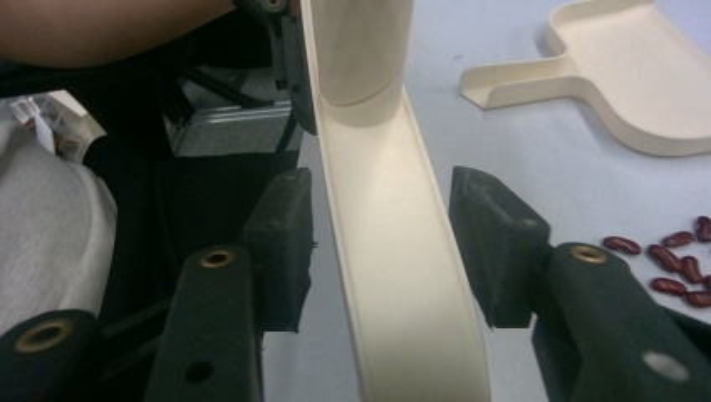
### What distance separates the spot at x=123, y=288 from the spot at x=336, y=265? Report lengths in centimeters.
~16.5 cm

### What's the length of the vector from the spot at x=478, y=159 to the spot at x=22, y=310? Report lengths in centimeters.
~30.0 cm

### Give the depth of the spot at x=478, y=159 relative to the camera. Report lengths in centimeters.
~25.0 cm

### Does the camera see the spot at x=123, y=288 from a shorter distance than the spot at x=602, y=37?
yes

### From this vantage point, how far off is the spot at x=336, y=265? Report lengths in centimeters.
~21.8 cm

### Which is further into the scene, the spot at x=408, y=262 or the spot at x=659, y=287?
the spot at x=659, y=287

